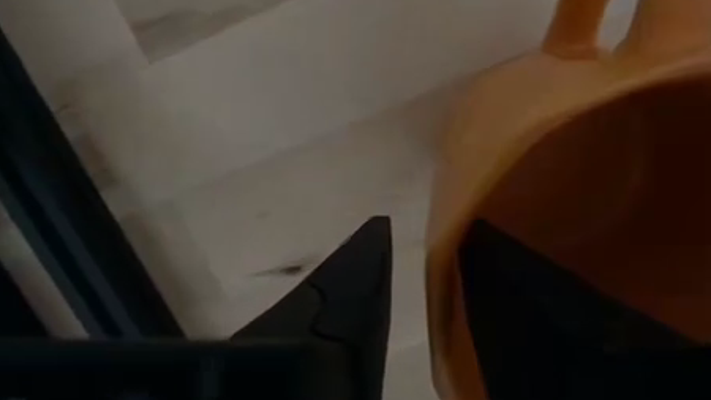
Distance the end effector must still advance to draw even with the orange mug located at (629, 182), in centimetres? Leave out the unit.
4.2
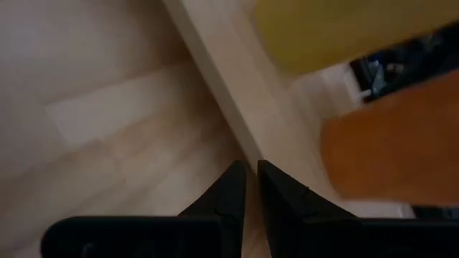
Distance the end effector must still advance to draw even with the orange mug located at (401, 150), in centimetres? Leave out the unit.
3.3
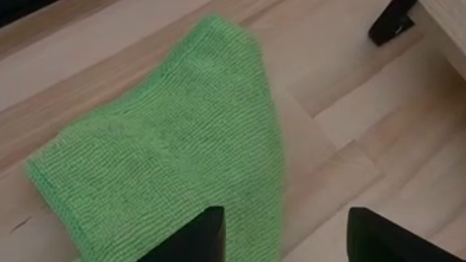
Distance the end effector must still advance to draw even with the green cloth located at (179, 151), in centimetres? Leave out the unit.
9.1
